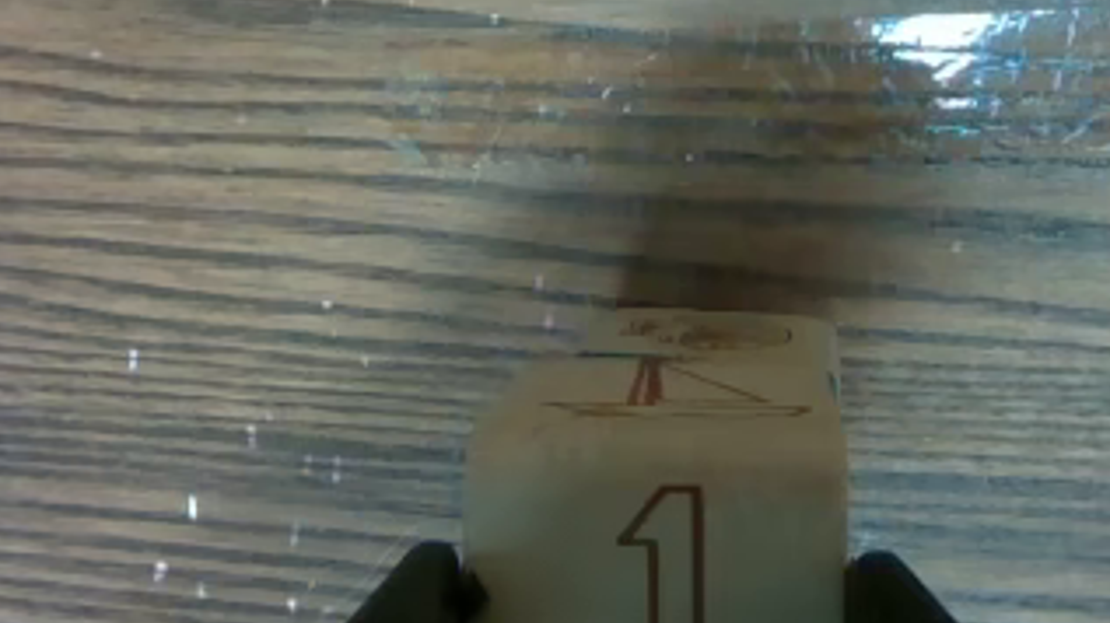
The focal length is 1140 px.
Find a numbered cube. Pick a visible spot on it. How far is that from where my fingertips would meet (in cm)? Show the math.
Where the fingertips would meet: at (688, 608), depth: about 9.5 cm
Numbered cube: at (656, 456), depth: about 8.8 cm
Ahead = object depth - fingertip depth = 8.8 - 9.5 = -0.7 cm
Right of the fingertips: about -0.2 cm
Down from the fingertips: about -1.4 cm
Total distance = sqrt(ahead^2 + right^2 + down^2) = sqrt((-0.7)^2 + (-0.2)^2 + (-1.4)^2) = 1.6 cm
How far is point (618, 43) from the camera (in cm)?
15.1
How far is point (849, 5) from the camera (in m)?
0.147
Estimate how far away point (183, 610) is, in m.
0.162
